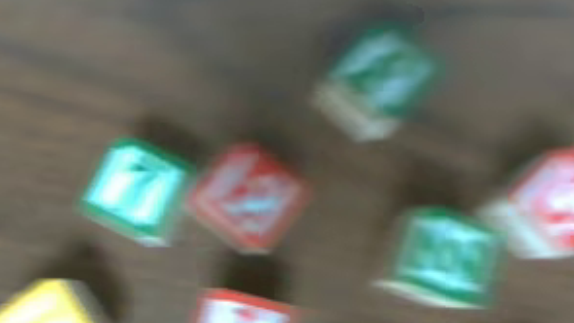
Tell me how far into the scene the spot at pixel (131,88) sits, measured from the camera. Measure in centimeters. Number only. 26.5
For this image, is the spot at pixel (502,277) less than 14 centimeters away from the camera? no
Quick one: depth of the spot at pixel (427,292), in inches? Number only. 8.8
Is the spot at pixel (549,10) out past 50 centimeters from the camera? no
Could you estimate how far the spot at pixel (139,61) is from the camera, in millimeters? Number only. 268
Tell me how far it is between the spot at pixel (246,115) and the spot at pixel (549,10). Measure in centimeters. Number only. 14.3
